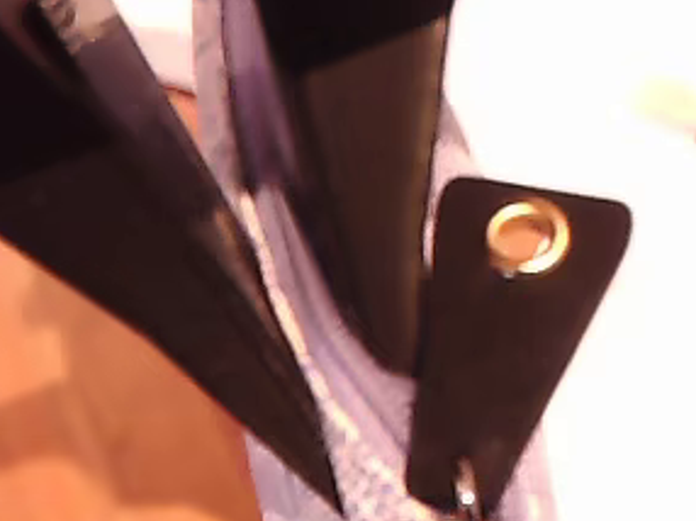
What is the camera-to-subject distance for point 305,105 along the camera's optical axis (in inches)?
4.11

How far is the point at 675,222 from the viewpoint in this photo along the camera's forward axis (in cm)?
38.2

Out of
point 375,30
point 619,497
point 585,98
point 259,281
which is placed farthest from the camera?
point 585,98

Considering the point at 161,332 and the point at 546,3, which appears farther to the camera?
the point at 546,3

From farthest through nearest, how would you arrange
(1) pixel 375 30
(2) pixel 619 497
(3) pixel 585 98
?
(3) pixel 585 98 > (2) pixel 619 497 > (1) pixel 375 30

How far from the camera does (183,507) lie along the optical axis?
1.119 feet

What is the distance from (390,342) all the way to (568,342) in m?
0.019

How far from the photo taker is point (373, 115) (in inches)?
4.16

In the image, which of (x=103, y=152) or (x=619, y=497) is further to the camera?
(x=619, y=497)

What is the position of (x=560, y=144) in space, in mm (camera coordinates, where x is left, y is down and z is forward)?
(-77, -42, 398)

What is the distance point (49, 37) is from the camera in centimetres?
10.2

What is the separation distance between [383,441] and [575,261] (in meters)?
0.028

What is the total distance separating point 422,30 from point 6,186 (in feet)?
0.130

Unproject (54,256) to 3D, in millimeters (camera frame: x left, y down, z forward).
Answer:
(27, 0, 108)

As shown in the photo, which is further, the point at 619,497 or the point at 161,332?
the point at 619,497

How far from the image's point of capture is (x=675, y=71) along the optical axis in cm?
41.2

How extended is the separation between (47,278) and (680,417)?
21.4cm

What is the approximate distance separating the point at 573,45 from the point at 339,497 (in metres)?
0.329

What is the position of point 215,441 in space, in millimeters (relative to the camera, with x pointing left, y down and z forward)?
(42, 57, 351)

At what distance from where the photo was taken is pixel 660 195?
0.387 meters

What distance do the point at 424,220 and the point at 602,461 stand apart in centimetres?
25.0

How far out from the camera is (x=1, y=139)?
99 millimetres

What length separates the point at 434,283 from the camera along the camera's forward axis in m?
0.116
